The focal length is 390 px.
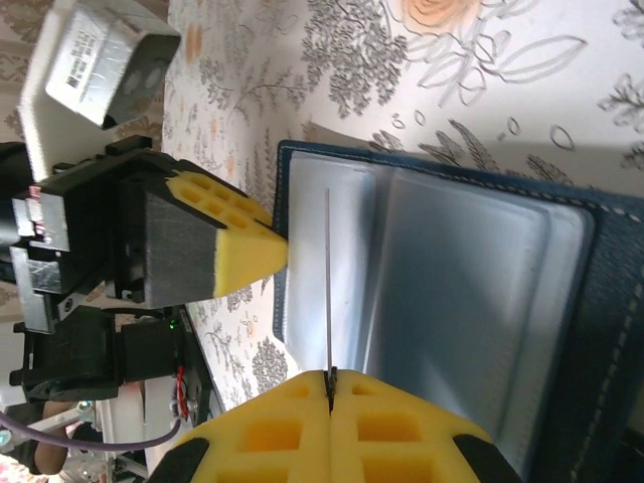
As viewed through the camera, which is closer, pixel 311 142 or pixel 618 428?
pixel 618 428

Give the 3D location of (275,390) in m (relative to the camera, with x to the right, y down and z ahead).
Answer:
(-0.010, 0.031, 0.080)

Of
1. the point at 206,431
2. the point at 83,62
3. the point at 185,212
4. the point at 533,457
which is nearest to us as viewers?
the point at 206,431

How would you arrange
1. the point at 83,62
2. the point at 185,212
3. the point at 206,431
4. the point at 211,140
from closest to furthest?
1. the point at 206,431
2. the point at 83,62
3. the point at 185,212
4. the point at 211,140

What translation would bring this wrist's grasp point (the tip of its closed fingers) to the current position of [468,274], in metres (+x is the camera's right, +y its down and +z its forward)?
(0.036, -0.027, 0.010)

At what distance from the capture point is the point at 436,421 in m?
0.067

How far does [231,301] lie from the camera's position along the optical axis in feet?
0.998

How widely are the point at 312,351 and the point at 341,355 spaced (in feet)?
0.072

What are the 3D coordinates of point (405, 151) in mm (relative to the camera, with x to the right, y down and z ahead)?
(27, -31, 134)

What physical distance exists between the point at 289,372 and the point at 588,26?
7.68 inches

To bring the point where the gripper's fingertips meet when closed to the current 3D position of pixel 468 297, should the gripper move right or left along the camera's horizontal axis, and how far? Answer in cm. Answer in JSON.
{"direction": "right", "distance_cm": 3.6}

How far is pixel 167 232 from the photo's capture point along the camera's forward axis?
0.167 meters

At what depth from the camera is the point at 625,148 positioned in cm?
7.8

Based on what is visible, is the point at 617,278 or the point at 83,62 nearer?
the point at 617,278

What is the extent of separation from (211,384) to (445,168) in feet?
1.065

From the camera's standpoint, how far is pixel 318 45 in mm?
181

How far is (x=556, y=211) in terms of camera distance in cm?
8.4

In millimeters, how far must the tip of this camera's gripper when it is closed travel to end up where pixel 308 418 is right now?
25

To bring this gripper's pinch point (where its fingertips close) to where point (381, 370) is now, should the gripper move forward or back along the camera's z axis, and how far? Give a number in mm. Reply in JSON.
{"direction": "forward", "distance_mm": 46}

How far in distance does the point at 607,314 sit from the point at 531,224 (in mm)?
23

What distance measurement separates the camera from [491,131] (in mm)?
105

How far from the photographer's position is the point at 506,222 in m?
0.093

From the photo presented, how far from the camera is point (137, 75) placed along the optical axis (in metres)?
0.148

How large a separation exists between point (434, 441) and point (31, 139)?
0.571 feet

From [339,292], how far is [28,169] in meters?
0.146

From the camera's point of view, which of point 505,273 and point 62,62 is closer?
point 505,273

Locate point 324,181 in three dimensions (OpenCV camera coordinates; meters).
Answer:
(0.000, -0.024, 0.157)
